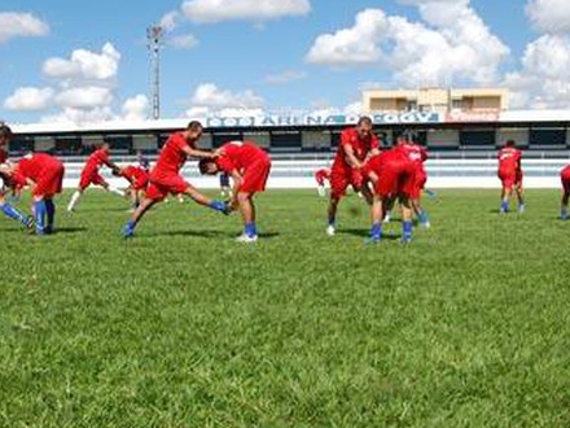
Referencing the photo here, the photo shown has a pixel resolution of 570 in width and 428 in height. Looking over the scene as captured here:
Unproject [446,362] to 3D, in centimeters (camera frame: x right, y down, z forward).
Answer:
(90, 83, 472)

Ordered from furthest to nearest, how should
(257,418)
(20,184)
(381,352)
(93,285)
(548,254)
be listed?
(20,184) > (548,254) > (93,285) > (381,352) > (257,418)

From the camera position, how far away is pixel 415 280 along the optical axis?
307 inches

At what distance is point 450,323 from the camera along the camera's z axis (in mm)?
5836

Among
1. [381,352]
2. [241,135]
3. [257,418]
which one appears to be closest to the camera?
[257,418]

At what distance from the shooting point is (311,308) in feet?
20.7

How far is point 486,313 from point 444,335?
2.98 feet

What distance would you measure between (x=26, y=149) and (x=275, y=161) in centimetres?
2160

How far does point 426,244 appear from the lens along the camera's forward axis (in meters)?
11.5

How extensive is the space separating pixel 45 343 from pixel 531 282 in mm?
4700

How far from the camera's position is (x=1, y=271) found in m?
8.32

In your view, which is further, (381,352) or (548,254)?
(548,254)

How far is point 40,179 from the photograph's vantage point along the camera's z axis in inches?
536

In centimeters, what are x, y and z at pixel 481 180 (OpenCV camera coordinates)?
(1343, -227, 5777)

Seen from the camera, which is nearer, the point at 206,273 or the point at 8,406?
the point at 8,406

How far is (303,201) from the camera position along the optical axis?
2906cm

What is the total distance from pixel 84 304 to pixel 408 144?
33.5ft

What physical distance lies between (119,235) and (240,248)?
3.15 metres

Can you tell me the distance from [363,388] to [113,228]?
1104 centimetres

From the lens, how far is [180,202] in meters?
27.0

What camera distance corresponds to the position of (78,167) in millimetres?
64857

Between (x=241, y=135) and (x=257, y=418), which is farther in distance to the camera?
(x=241, y=135)

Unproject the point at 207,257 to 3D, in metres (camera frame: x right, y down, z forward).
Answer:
(-0.90, 0.51, 9.70)
